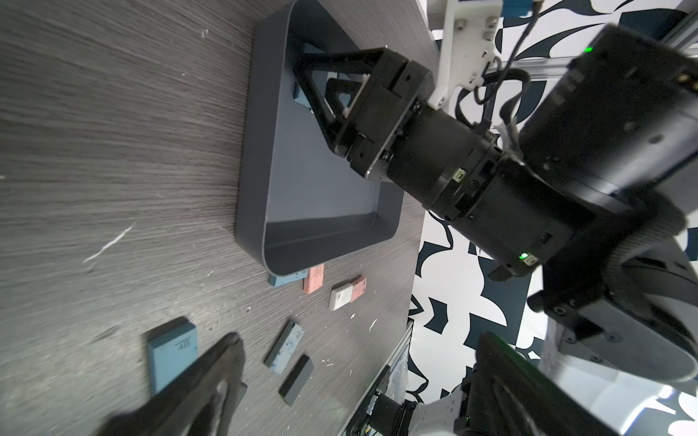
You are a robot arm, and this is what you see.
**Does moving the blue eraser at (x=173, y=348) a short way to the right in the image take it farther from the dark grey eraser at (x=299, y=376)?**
No.

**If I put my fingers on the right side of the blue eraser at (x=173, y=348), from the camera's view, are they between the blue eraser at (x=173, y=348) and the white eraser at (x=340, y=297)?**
Yes.

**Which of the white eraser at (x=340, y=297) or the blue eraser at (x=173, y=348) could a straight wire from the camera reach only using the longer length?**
The white eraser.

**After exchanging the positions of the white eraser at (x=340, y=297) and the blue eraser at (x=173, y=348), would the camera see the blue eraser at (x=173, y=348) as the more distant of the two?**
Yes.

